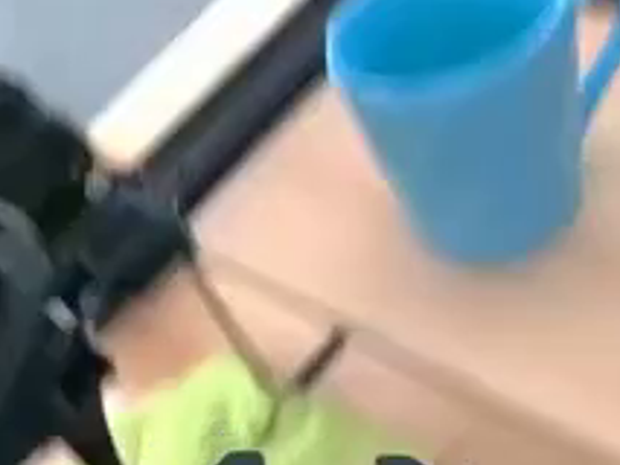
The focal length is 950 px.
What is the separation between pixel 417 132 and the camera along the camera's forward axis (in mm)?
341

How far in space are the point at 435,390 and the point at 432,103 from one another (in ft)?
0.821

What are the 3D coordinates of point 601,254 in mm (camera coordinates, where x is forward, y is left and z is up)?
(376, -112, -9)

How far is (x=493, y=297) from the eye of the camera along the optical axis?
38.0 cm

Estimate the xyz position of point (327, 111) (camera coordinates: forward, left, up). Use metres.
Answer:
(0.506, -0.008, 0.062)

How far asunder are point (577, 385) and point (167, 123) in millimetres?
543

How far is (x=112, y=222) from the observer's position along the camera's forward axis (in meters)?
0.655

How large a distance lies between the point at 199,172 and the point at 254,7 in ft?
0.750

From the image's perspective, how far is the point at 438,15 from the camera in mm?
391

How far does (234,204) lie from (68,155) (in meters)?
0.192

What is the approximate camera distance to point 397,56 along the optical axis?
0.389m

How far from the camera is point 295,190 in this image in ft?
1.541

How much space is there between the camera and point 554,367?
0.348m

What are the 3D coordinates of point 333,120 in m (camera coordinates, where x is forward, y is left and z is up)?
(0.498, -0.011, 0.057)

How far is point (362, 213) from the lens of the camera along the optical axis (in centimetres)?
44.1

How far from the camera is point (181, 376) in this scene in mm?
614

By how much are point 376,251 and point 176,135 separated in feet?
1.339

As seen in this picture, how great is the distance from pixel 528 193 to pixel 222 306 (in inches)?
12.43
